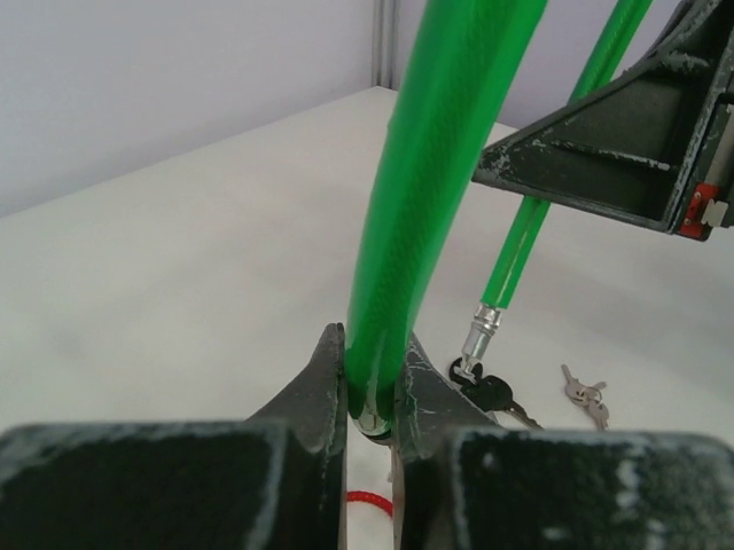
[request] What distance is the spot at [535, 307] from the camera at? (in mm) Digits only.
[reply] 404
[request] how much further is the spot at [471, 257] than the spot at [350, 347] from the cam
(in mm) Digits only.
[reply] 359
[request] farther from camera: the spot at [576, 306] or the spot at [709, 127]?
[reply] spot at [576, 306]
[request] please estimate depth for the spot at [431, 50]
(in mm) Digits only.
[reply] 61
